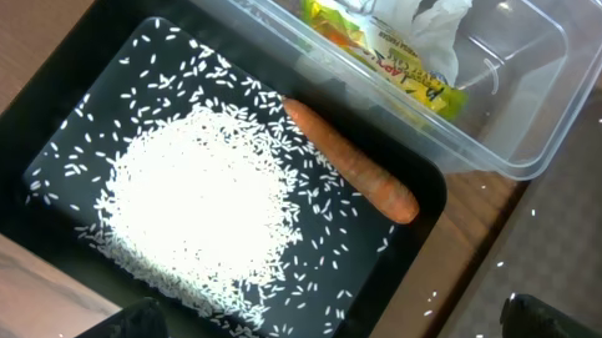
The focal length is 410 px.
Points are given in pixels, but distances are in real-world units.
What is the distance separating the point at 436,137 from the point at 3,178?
286 mm

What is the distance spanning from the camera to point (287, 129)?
31.3cm

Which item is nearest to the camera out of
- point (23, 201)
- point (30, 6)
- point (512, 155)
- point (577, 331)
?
point (577, 331)

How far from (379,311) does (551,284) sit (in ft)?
0.50

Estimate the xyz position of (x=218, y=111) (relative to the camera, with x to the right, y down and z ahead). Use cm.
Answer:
(-6.1, -4.3, 31.1)

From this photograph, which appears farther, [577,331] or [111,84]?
[111,84]

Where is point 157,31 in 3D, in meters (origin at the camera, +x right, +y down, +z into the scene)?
(-0.108, -0.104, 0.316)

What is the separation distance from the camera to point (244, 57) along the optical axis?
31.0 centimetres

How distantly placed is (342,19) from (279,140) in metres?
0.10

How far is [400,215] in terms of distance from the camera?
0.29 meters

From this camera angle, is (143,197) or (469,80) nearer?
(143,197)

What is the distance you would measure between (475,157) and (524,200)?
0.13 meters

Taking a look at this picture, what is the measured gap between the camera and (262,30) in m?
0.26

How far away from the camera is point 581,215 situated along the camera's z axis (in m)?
0.32

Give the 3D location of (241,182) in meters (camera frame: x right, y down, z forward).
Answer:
(-0.044, 0.010, 0.305)

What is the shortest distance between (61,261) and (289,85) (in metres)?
0.20

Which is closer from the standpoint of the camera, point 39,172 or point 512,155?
point 512,155

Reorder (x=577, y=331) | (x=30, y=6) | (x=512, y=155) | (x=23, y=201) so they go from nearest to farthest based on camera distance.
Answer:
(x=577, y=331), (x=512, y=155), (x=23, y=201), (x=30, y=6)

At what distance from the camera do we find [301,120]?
30.3 centimetres

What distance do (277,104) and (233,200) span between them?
80 mm

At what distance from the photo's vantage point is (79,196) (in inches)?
11.73

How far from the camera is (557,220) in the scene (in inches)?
12.53

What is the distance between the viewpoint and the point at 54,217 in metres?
0.29
